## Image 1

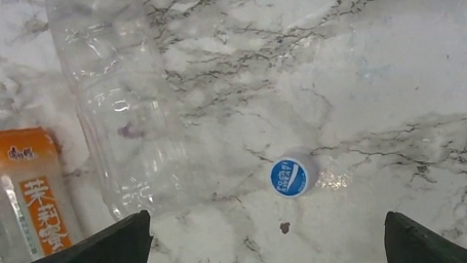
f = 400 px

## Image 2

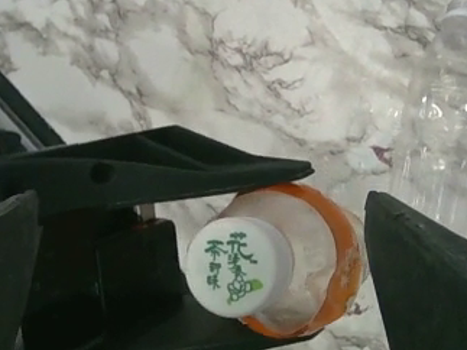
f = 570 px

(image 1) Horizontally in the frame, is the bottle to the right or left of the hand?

left

